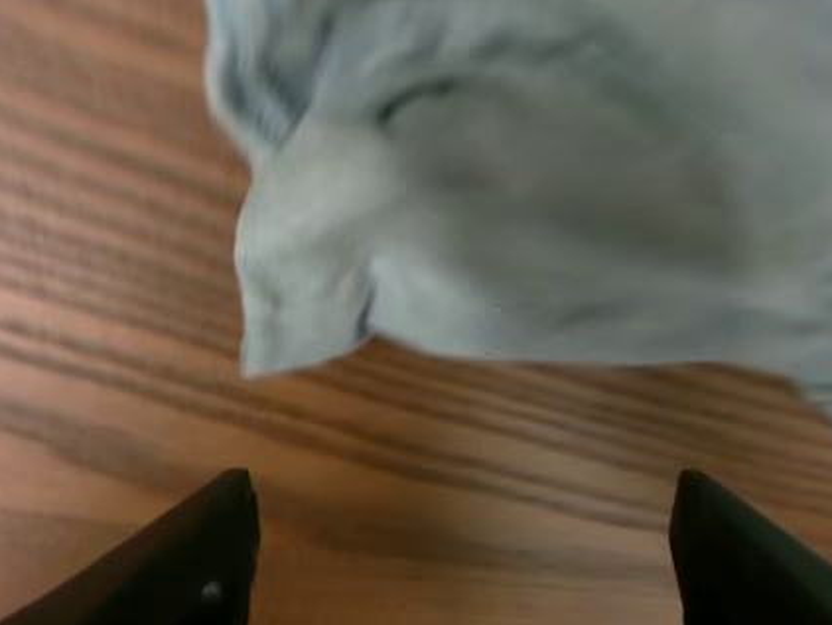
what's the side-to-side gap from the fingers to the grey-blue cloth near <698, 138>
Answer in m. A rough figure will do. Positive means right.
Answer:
+0.06
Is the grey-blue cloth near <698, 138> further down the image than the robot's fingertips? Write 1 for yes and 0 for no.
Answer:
0
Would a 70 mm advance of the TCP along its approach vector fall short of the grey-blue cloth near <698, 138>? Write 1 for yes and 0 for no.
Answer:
1
